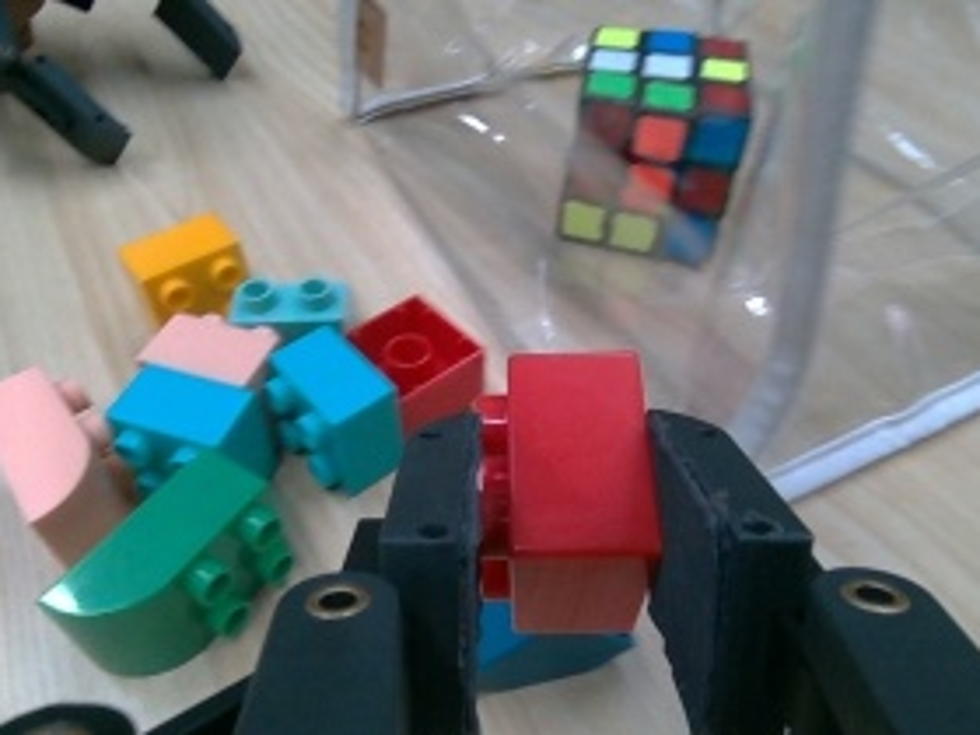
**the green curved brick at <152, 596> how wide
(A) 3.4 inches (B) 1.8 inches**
(B)

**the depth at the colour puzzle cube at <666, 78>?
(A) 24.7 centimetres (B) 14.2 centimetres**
(A)

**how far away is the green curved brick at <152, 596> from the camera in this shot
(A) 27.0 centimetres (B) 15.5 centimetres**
(B)

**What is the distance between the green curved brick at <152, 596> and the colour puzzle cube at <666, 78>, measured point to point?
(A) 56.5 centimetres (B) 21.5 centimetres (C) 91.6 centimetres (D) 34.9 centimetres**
(B)

